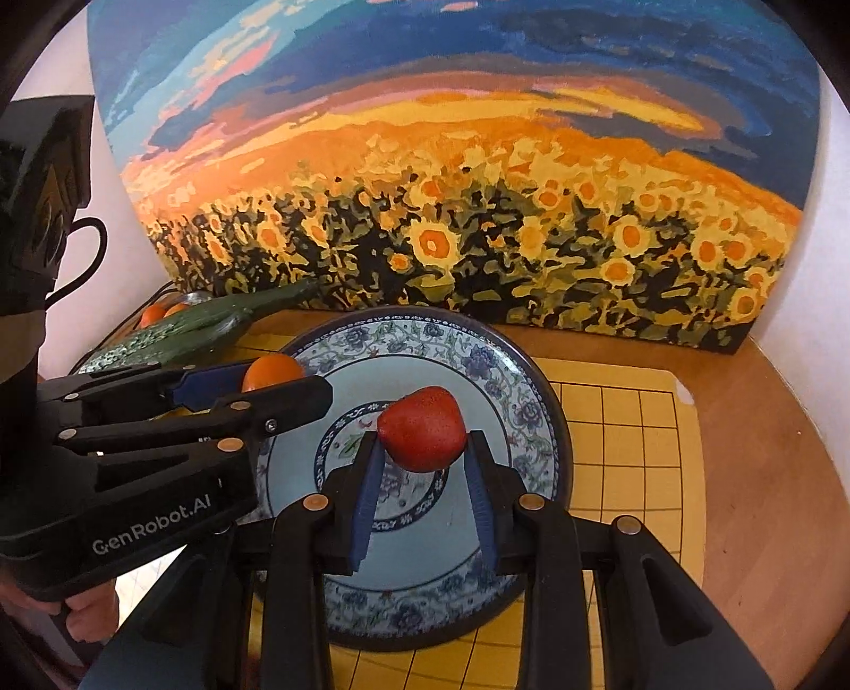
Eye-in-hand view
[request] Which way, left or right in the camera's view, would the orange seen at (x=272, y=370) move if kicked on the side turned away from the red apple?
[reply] right
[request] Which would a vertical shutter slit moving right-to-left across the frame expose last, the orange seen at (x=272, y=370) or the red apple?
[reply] the orange
